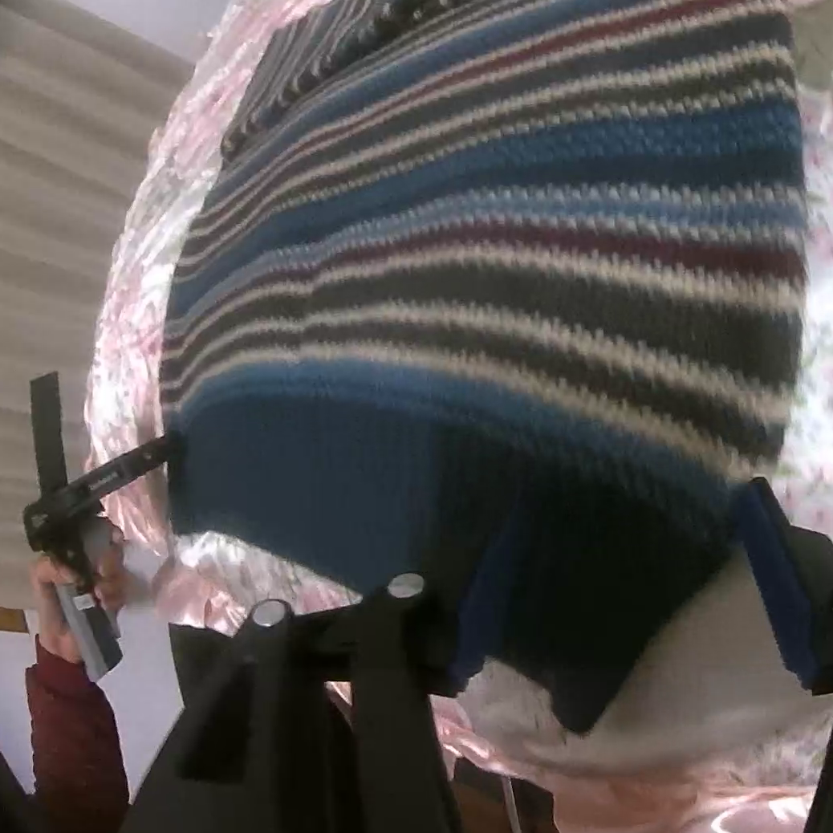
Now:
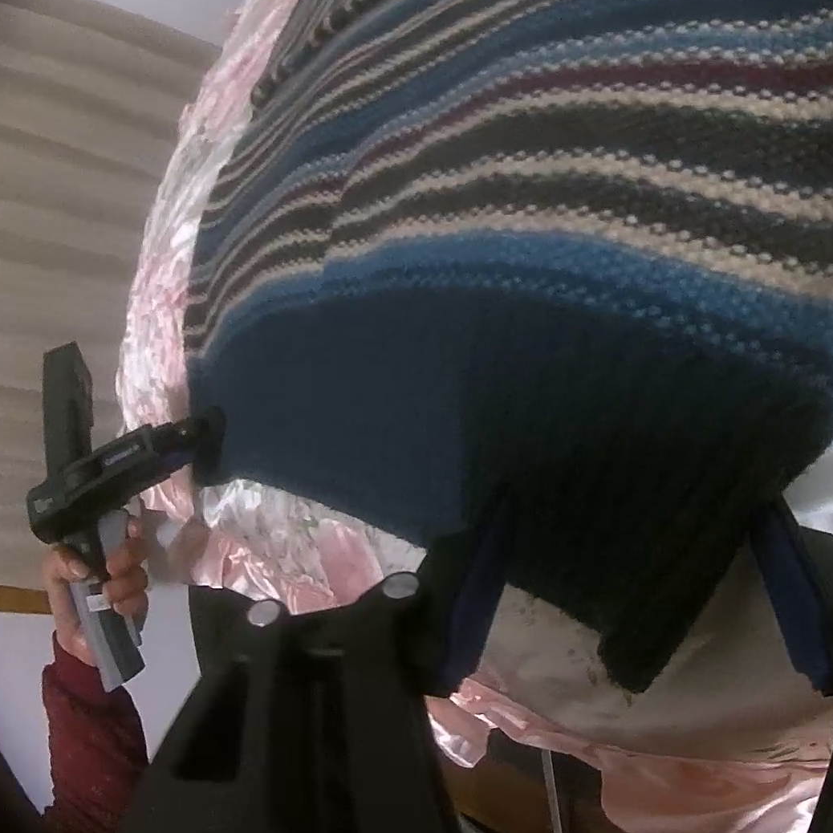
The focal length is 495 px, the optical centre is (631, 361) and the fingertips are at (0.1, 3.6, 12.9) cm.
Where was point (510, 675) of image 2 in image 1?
[475, 715]
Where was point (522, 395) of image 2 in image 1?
[479, 511]
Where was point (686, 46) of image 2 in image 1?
[616, 212]
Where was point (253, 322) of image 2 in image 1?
[232, 396]
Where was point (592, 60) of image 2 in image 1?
[534, 216]
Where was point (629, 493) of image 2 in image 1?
[564, 592]
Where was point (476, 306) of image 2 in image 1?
[438, 434]
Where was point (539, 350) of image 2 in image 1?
[491, 478]
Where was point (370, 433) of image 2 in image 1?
[350, 519]
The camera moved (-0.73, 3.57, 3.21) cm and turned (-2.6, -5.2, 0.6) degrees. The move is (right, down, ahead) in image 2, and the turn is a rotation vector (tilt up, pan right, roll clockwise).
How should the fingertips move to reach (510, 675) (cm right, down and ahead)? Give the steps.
In image 1: (475, 715)
Lens distortion: too large to triangulate
Estimated depth ≈ 14.4 cm
Right of the camera ≈ -4.2 cm
Down from the camera ≈ 11.0 cm
Offset = (right, down, depth) - fingertips = (-4.2, 11.0, 14.4) - (0.1, 3.6, 12.9) = (-4.3, 7.4, 1.5) cm
Between the fingers? no
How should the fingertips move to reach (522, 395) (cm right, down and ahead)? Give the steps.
In image 1: (479, 511)
Lens distortion: too large to triangulate
Estimated depth ≈ 13.5 cm
Right of the camera = (x - centre x) * depth / focal length = (522 - 631) * 13.5 / 495 = -3.0 cm
Down from the camera = (y - centre y) * depth / focal length = (395 - 361) * 13.5 / 495 = 0.9 cm
Offset = (right, down, depth) - fingertips = (-3.0, 0.9, 13.5) - (0.1, 3.6, 12.9) = (-3.1, -2.7, 0.6) cm
Between the fingers? no
